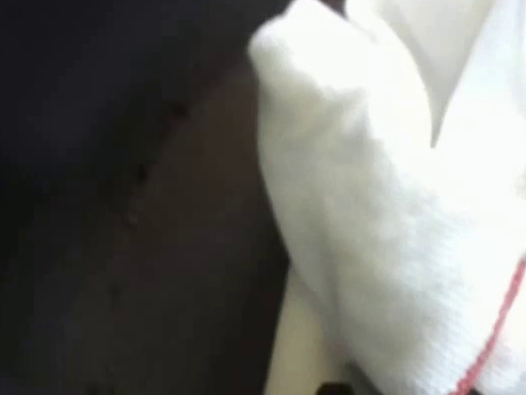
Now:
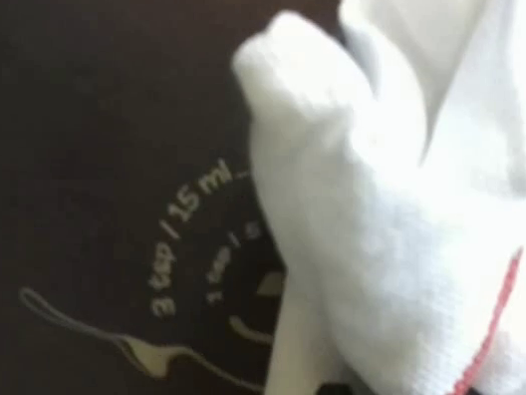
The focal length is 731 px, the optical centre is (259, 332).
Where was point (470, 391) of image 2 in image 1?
moved
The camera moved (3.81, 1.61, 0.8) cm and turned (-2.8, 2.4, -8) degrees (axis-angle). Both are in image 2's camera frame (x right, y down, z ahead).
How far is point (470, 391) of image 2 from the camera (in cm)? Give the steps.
In image 1: it moved, so can't triangulate
Depth by eye ≈ 14.9 cm
